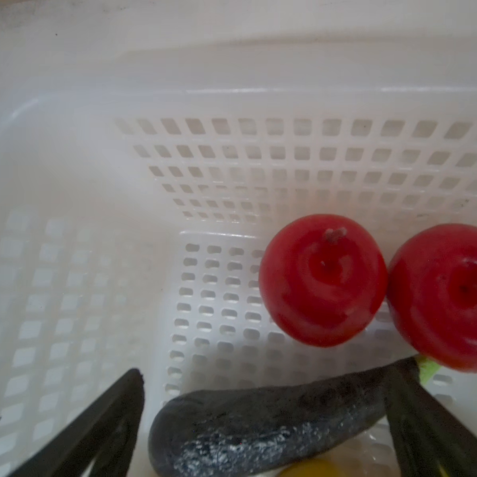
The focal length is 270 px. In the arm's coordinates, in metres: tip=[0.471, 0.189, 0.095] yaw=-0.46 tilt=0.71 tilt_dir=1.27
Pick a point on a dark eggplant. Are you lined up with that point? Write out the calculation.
Dark eggplant: at (266, 421)
Where the gripper would land if it went straight down: (278, 348)
Offset right in the picture ~ -0.004 m
Offset up in the picture ~ -0.026 m
Picture right, in the arm's axes = (cos(yaw), sin(yaw)) = (cos(-0.46), sin(-0.46)) = (0.896, -0.444)
Picture up, in the arm's axes = (-sin(yaw), cos(yaw)) = (0.444, 0.896)
Move = offset right * picture right + offset up * picture up = -0.004 * (0.896, -0.444) + (-0.026) * (0.444, 0.896) = (-0.015, -0.022) m
Target = tip + move = (0.471, 0.189) + (-0.015, -0.022) = (0.456, 0.167) m
Distance to move = sqrt((-0.015)**2 + (-0.022)**2) = 0.027 m
Lined up (within 0.02 m)? 0.027 >= 0.02, so no
